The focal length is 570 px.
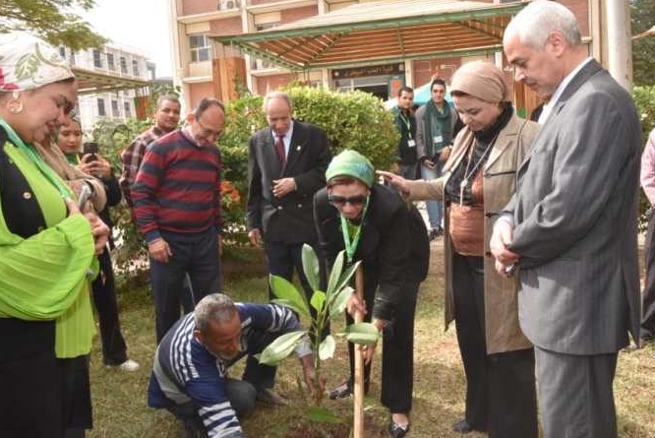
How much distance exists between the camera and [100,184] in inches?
134

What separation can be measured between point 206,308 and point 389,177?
111 centimetres

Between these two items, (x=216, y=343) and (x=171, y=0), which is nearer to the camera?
(x=216, y=343)

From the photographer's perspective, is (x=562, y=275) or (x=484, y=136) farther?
(x=484, y=136)

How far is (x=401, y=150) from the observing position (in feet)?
27.2

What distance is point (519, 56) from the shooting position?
196 cm

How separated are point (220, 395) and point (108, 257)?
1923 mm

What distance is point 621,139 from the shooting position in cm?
180

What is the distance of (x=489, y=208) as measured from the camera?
103 inches

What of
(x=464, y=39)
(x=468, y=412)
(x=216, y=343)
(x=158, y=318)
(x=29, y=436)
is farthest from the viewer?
(x=464, y=39)

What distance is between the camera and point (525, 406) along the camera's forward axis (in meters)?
2.74

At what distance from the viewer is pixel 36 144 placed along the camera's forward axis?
2773 millimetres

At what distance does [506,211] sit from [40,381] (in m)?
1.71

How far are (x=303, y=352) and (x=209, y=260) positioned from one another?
1420mm

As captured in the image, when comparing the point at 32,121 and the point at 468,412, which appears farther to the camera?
the point at 468,412

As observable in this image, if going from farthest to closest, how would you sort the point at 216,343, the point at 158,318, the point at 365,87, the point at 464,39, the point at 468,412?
1. the point at 365,87
2. the point at 464,39
3. the point at 158,318
4. the point at 468,412
5. the point at 216,343

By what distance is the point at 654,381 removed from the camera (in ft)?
11.7

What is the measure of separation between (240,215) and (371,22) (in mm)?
3872

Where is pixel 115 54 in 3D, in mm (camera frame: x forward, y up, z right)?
(60531, 17226, -22200)

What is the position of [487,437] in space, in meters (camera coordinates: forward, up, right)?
(3.05, -1.16, 0.85)

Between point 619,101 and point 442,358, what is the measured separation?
2731 mm

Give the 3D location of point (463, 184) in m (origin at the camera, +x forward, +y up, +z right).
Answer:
(2.78, 0.17, 0.67)

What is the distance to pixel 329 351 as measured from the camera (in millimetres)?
2360
